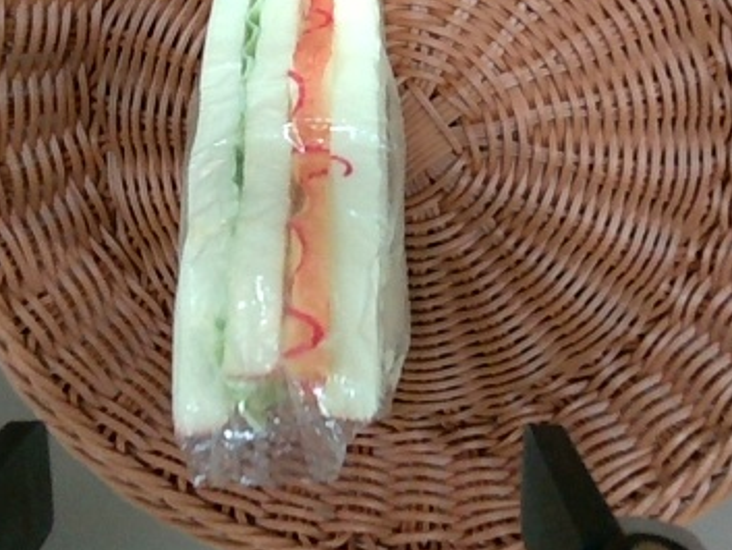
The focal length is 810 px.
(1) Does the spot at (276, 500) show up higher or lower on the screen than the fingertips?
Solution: lower
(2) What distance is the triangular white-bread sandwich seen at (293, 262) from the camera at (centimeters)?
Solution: 18.5 centimetres
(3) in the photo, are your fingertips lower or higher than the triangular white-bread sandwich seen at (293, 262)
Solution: lower
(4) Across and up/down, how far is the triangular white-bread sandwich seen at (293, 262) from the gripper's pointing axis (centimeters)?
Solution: left: 0.1 centimetres; up: 2.9 centimetres
